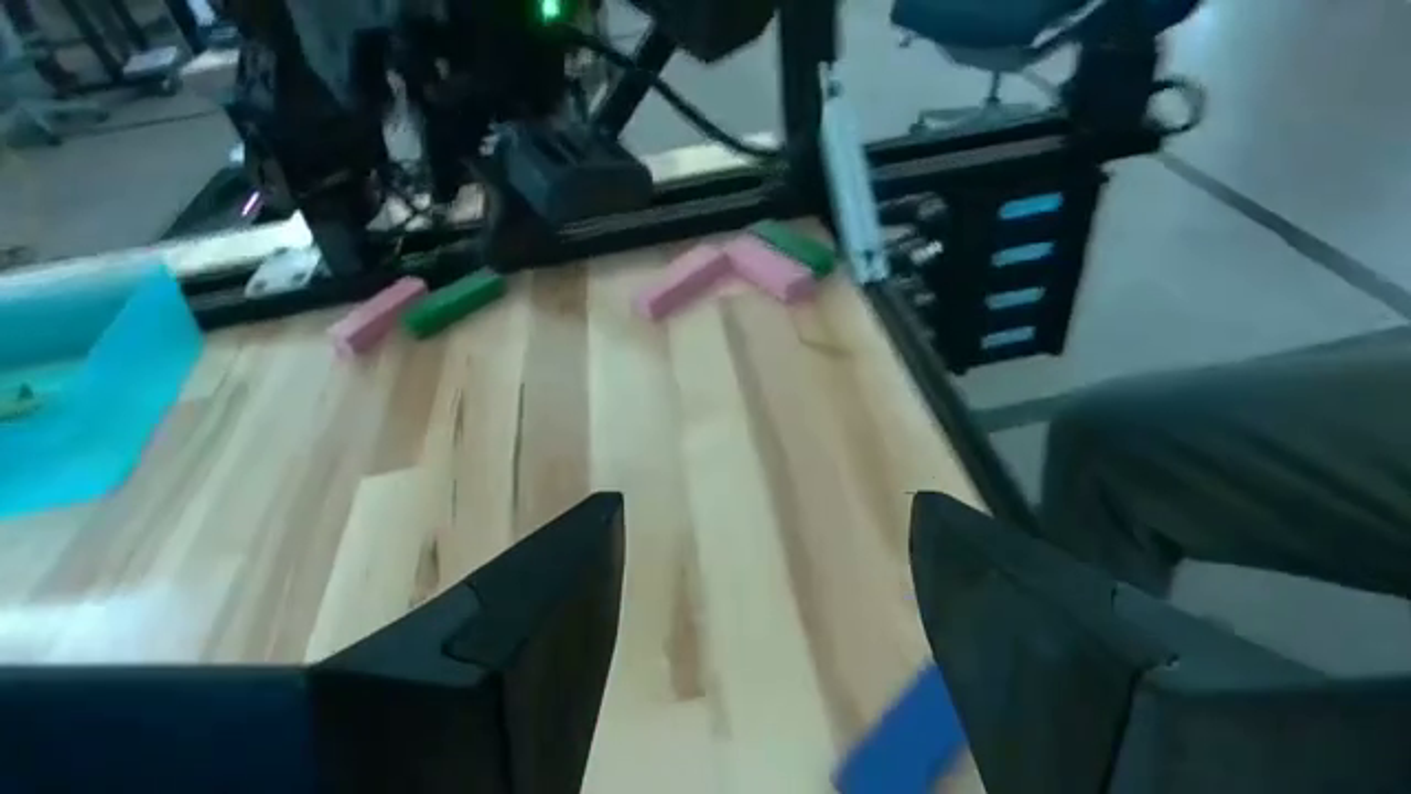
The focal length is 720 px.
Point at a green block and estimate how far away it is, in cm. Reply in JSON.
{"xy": [477, 290], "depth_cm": 51.6}
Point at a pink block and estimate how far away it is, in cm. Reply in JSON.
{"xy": [369, 320], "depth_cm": 50.1}
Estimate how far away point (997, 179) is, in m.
0.555
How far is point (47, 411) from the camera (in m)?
0.383
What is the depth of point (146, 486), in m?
0.421
